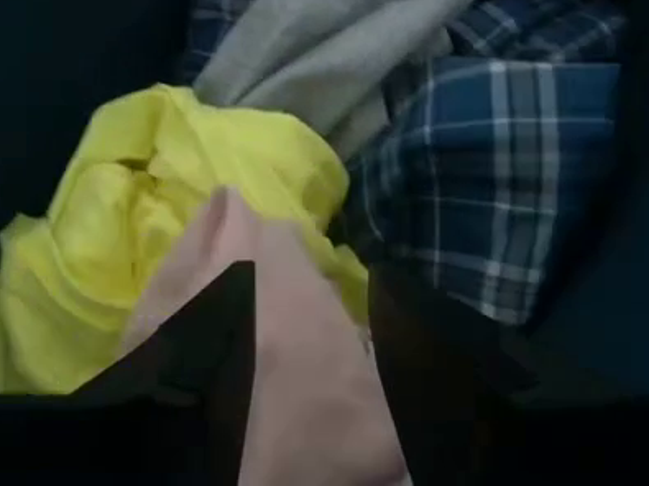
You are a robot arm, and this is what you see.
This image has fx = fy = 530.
1. Hey, are your fingertips off to the right of the plaid at (493, 176)? (Y/N)
N
2. Picture the camera frozen in place: which way must the yellow garment at (107, 250) move to reach the horizontal centre of the image?
right
3. To get the yellow garment at (107, 250) to the plaid at (493, 176), which way does it have to go in the frame: down or up?
up
